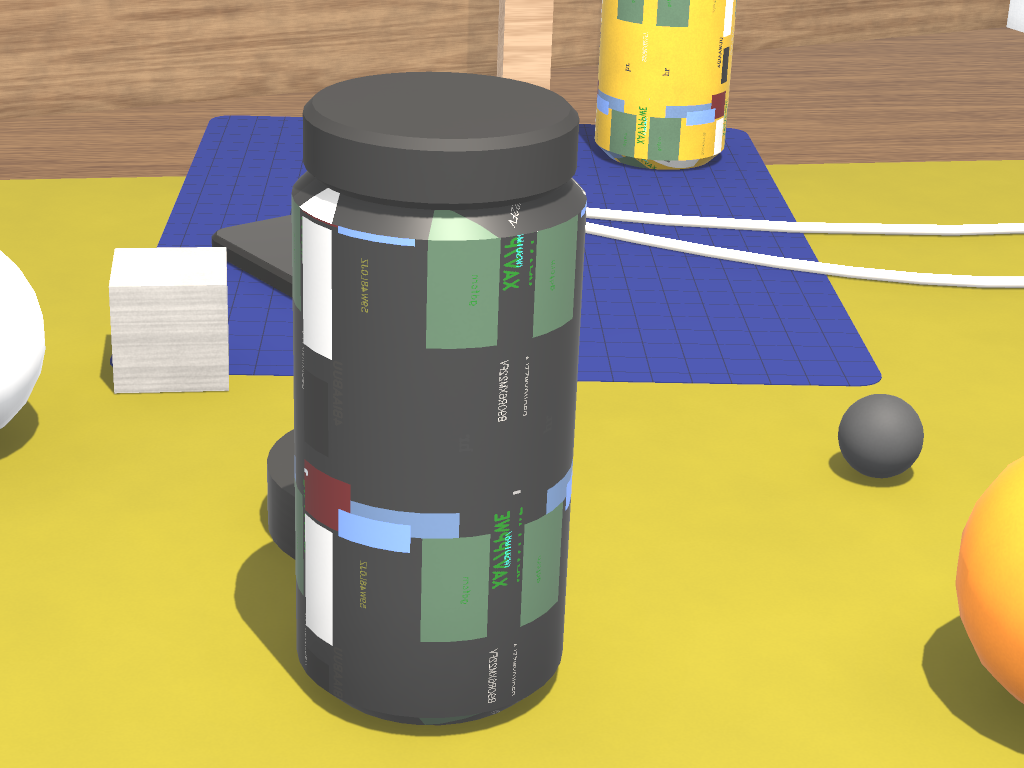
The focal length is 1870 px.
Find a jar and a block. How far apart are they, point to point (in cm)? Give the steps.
Jar: at (435, 390), depth ≈ 39.4 cm
Block: at (169, 319), depth ≈ 59.2 cm
Offset in the image plane ≈ 9.5 cm
Depth offset = 59.2 - 39.4 = 19.8 cm
Straight-line distance = √(offset in the image plane² + depth offset²) = √(9.5² + 19.8²) = 22.0 cm
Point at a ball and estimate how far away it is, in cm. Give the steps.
Pixel: (880, 435)
Opposite edges: (838, 436), (923, 436)
Size in pixels = 923 - 838 = 85 px
Actual size ≈ 2.5 cm
Depth = focal length × actual size / size in pixels = 1870 × 2.5 / 85 = 55.0 cm
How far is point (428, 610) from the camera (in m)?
0.415
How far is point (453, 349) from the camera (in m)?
0.390
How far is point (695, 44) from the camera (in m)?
0.823
